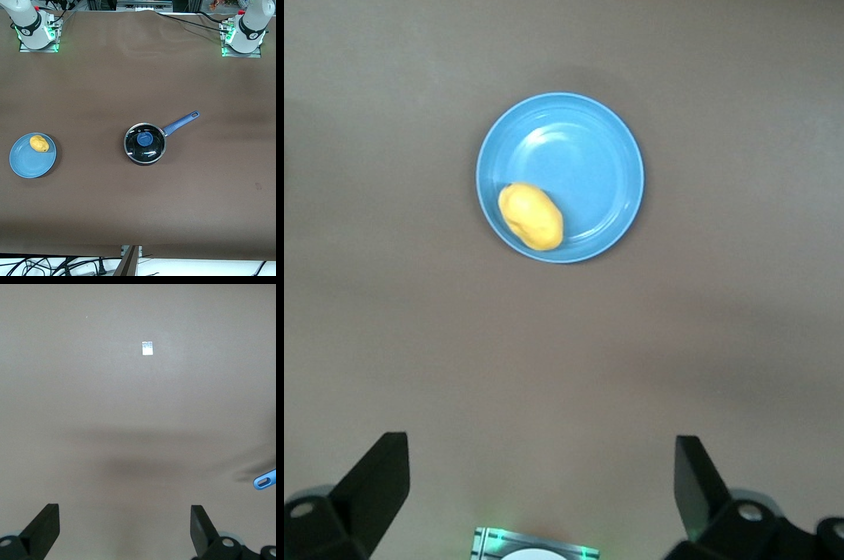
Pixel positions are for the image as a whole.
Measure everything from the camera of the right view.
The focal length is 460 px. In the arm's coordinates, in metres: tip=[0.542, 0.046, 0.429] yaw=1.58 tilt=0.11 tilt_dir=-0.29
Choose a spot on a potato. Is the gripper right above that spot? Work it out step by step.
Potato: at (532, 217)
Where the gripper would land: (574, 253)
Error right in the picture ≈ -0.048 m
Error up in the picture ≈ 0.048 m
Picture right, in the arm's axes = (cos(yaw), sin(yaw)) = (cos(1.58), sin(1.58)) = (-0.009, 1.000)
Picture up, in the arm's axes = (-sin(yaw), cos(yaw)) = (-1.000, -0.009)
Move = error right × picture right + error up × picture up = -0.048 × (-0.009, 1.000) + 0.048 × (-1.000, -0.009) = (-0.048, -0.048) m
Goal = tip + move = (0.542, 0.046) + (-0.048, -0.048) = (0.494, -0.002) m
Distance to move = √((-0.048)² + (-0.048)²) = 0.068 m
Lined up (within 0.02 m)? 0.068 ≥ 0.02, so no
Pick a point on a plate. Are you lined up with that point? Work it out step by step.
Plate: at (585, 161)
Where the gripper would land: (574, 253)
Error right in the picture ≈ 0.013 m
Error up in the picture ≈ 0.112 m
Picture right, in the arm's axes = (cos(yaw), sin(yaw)) = (cos(1.58), sin(1.58)) = (-0.009, 1.000)
Picture up, in the arm's axes = (-sin(yaw), cos(yaw)) = (-1.000, -0.009)
Move = error right × picture right + error up × picture up = 0.013 × (-0.009, 1.000) + 0.112 × (-1.000, -0.009) = (-0.112, 0.012) m
Goal = tip + move = (0.542, 0.046) + (-0.112, 0.012) = (0.430, 0.058) m
Distance to move = √((-0.112)² + 0.012²) = 0.113 m
Lined up (within 0.02 m)? 0.113 ≥ 0.02, so no
